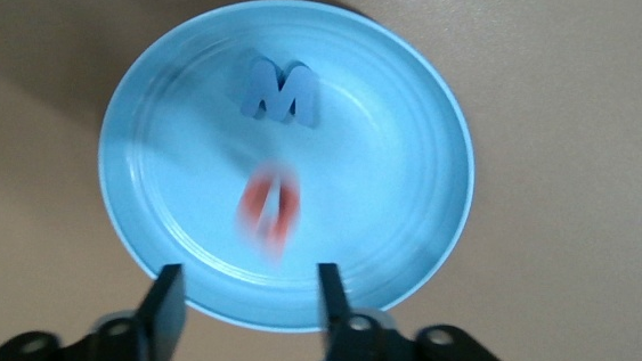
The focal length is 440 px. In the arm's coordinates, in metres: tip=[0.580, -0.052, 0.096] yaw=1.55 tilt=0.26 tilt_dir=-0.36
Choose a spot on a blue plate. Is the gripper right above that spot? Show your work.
Blue plate: at (382, 163)
Where the gripper would land: (273, 169)
Error right in the picture ≈ 0.061 m
Error up in the picture ≈ 0.004 m
Picture right, in the arm's axes = (cos(yaw), sin(yaw)) = (cos(1.55), sin(1.55)) = (0.021, 1.000)
Picture up, in the arm's axes = (-sin(yaw), cos(yaw)) = (-1.000, 0.021)
Move = error right · picture right + error up · picture up = 0.061 · (0.021, 1.000) + 0.004 · (-1.000, 0.021) = (-0.003, 0.061) m
Goal = tip + move = (0.580, -0.052) + (-0.003, 0.061) = (0.577, 0.009) m
Length of the move = √((-0.003)² + 0.061²) = 0.061 m
Lined up (within 0.02 m)? 0.061 ≥ 0.02, so no
